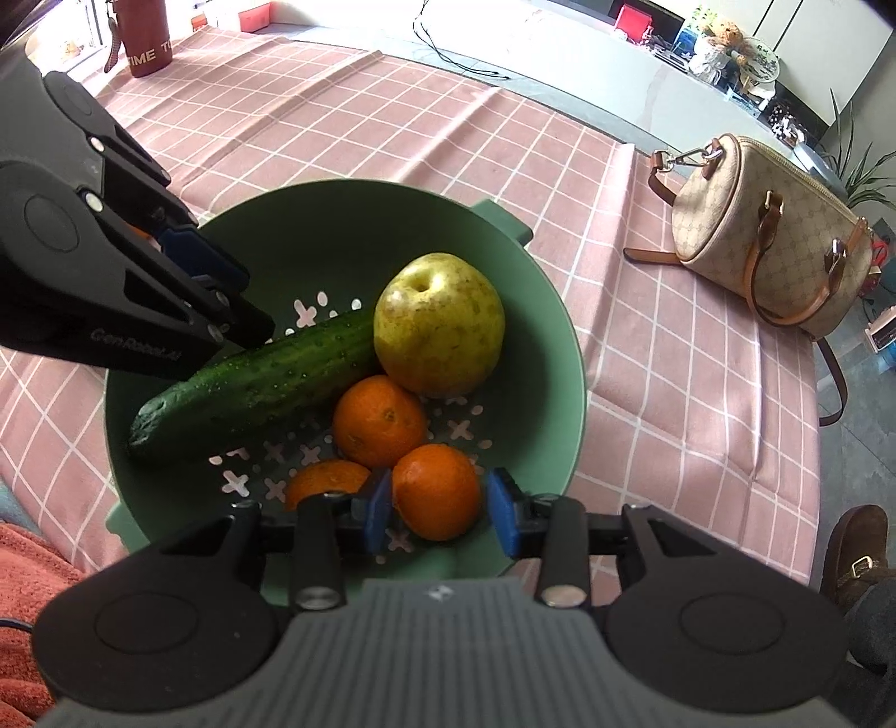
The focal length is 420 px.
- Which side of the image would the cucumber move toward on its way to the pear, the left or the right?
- Right
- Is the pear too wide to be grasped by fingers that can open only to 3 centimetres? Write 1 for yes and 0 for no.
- 1
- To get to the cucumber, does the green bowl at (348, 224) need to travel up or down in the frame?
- Down
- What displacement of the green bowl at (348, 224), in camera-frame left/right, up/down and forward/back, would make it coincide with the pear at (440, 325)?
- Right by 4.8 centimetres; down by 5.9 centimetres; back by 3.9 centimetres
